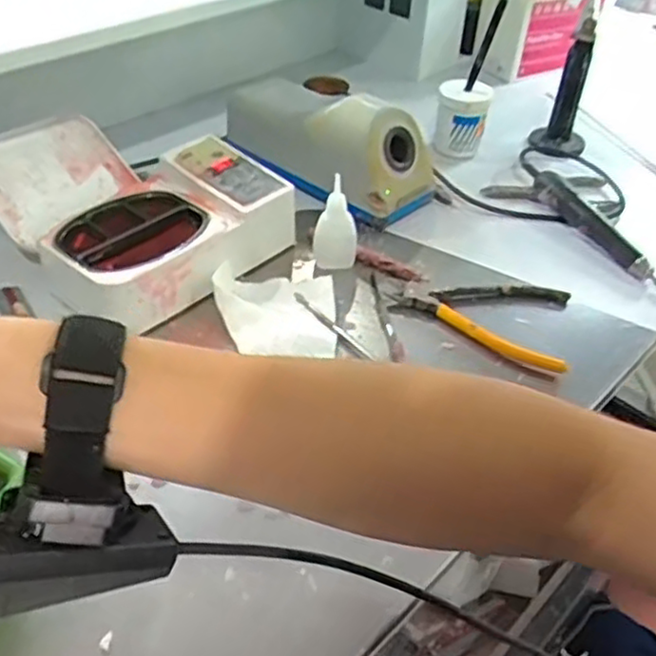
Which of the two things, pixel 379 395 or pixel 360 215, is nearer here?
pixel 379 395

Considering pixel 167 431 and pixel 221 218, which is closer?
pixel 167 431

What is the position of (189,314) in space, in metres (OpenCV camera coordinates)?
(-0.109, -0.011, 0.550)

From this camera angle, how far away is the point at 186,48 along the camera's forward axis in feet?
4.386

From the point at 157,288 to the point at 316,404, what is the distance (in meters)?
0.292

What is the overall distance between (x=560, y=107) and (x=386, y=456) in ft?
2.070

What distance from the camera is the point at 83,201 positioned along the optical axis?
61.0 cm

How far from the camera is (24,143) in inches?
24.22

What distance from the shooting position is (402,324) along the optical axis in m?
0.545

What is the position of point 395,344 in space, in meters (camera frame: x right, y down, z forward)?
(0.050, 0.013, 0.527)

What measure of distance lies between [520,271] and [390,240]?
12.3 centimetres

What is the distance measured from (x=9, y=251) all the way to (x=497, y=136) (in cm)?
53.6

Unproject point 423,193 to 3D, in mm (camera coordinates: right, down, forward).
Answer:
(94, -132, 687)

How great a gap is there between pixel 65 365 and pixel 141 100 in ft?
4.563

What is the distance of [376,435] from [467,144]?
0.576 meters

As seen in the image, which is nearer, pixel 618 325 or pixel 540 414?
pixel 540 414

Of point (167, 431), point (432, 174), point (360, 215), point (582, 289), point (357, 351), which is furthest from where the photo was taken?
point (432, 174)

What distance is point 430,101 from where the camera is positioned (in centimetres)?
96.1

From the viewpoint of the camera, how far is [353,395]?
0.269 metres

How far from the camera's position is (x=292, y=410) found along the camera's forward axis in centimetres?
26.2

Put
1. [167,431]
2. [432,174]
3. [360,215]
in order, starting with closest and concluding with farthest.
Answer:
[167,431] → [360,215] → [432,174]

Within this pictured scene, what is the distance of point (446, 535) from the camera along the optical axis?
0.285 m

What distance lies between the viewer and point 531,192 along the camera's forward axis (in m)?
0.708
